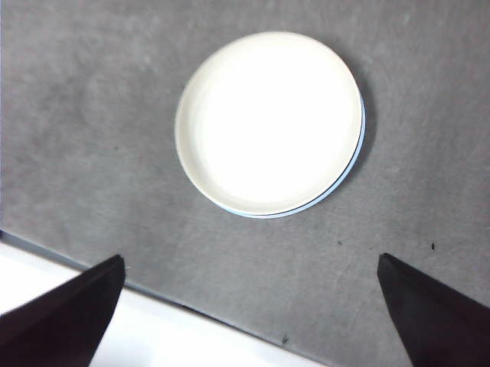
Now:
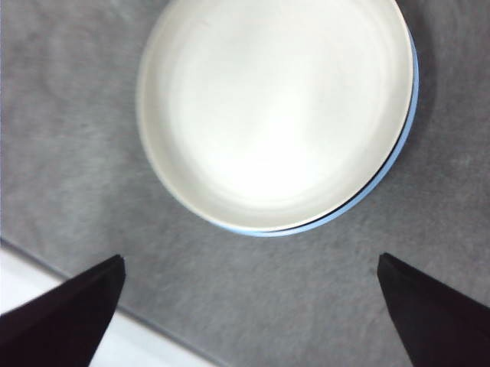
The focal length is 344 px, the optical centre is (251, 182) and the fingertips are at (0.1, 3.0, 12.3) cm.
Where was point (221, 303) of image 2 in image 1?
[229, 275]
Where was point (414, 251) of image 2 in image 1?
[366, 228]
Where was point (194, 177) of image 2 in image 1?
[213, 182]
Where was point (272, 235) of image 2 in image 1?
[271, 217]
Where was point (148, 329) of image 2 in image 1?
[166, 303]
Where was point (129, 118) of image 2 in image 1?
[157, 142]
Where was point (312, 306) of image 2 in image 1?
[299, 270]
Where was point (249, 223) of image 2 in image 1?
[254, 210]
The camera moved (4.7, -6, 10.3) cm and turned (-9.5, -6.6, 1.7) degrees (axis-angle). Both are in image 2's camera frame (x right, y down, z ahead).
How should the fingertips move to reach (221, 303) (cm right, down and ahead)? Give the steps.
Same point in image 1: (229, 275)
Lens distortion: small
Corrected for the turn = (229, 275) rotated by (9.5, 6.6, -1.7) degrees = (271, 216)
Disparity in y = 216 - 303 = -87 px
Pixels from centre = 216 - 182 = 34 px
Depth = (focal length * move down - pixels from centre * move ahead) / disparity = (344 * (-6) - 34 * 10.3) / (-87) = (-2064 - 350.2) / (-87) = -2414.2 / (-87) = 27.7 cm
Right of the camera = (x - centre x) * depth / focal length = (221 - 251) * 27.7 / 344 = -2.4 cm
Down from the camera = (y - centre y) * depth / focal length = (303 - 182) * 27.7 / 344 = 9.7 cm
Offset = (right, down, depth) - fingertips = (-2.4, 9.7, 27.7) - (0.1, 3.0, 12.3) = (-2.5, 6.7, 15.4) cm
Between the fingers? no
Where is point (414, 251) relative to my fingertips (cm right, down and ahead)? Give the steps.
Same point in image 1: (366, 228)
Lens distortion: small
Corrected for the turn = (366, 228) rotated by (9.5, 6.6, -1.7) degrees = (412, 167)
Disparity in y = 167 - 251 = -84 px
Pixels from centre = 167 - 182 = -15 px
Depth = (focal length * move down - pixels from centre * move ahead) / disparity = (344 * (-6) - (-15) * 10.3) / (-84) = (-2064 - (-154.5)) / (-84) = -1909.5 / (-84) = 22.7 cm
Right of the camera = (x - centre x) * depth / focal length = (414 - 251) * 22.7 / 344 = 10.8 cm
Down from the camera = (y - centre y) * depth / focal length = (251 - 182) * 22.7 / 344 = 4.6 cm
Offset = (right, down, depth) - fingertips = (10.8, 4.6, 22.7) - (0.1, 3.0, 12.3) = (10.7, 1.6, 10.4) cm
Between the fingers? no
